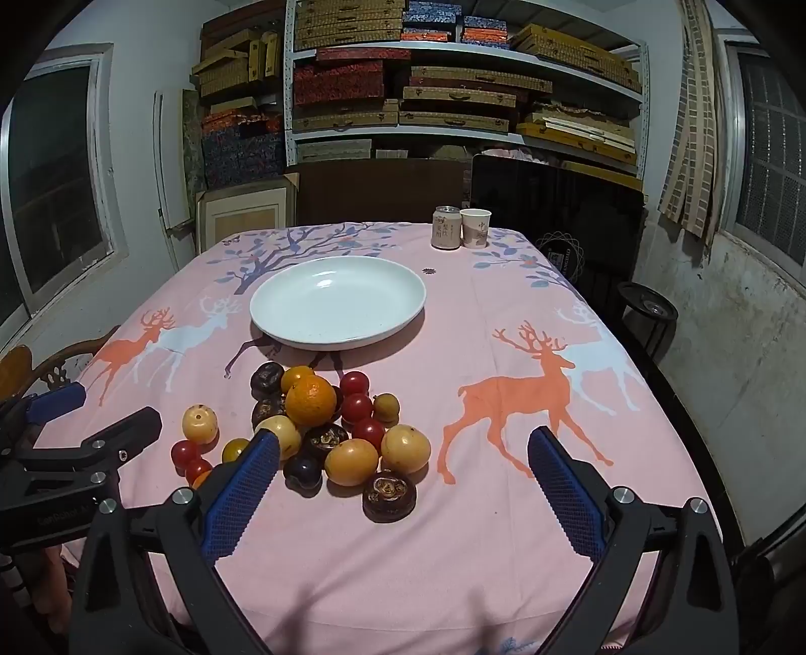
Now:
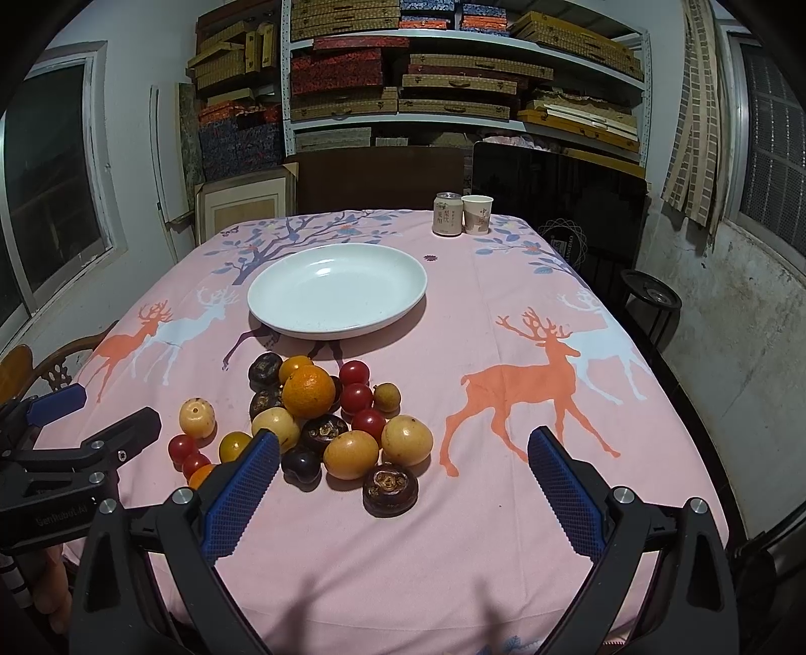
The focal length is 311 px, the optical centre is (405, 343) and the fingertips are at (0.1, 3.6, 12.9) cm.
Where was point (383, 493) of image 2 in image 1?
[382, 499]
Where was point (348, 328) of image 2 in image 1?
[348, 339]
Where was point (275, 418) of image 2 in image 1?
[278, 426]
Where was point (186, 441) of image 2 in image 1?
[188, 446]
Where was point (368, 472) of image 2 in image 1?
[369, 479]
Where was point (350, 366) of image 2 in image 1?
[351, 377]
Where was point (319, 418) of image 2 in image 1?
[320, 426]
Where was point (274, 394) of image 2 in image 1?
[277, 402]
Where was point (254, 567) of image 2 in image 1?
[255, 569]
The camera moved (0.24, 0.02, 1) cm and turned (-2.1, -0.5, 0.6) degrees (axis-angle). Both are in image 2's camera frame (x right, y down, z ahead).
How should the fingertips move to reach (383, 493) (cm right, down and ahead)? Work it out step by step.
Match in image 1: (382, 499)
Lens distortion: small
Without the rotation = (382, 499) rotated by (2.1, 0.5, -0.6) degrees = (387, 485)
Parallax in y = 485 - 493 = -8 px, too small to triangulate
Depth by eye ≈ 20.6 cm
Right of the camera ≈ -1.6 cm
Down from the camera ≈ 10.8 cm
From the fingertips = (right, down, depth) - fingertips = (-1.6, 10.8, 20.6) - (0.1, 3.6, 12.9) = (-1.7, 7.2, 7.7) cm
Would the fingertips close on that exact spot? no
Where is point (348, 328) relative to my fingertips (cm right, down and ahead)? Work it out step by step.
Match in image 1: (348, 339)
Lens distortion: small
Without the rotation = (348, 339) rotated by (2.1, 0.5, -0.6) degrees = (351, 328)
Parallax in x = 351 - 348 = 3 px, too small to triangulate
Depth by eye ≈ 33.2 cm
Right of the camera ≈ -6.2 cm
Down from the camera ≈ -1.7 cm
From the fingertips = (right, down, depth) - fingertips = (-6.2, -1.7, 33.2) - (0.1, 3.6, 12.9) = (-6.3, -5.3, 20.3) cm
Would the fingertips close on that exact spot? no
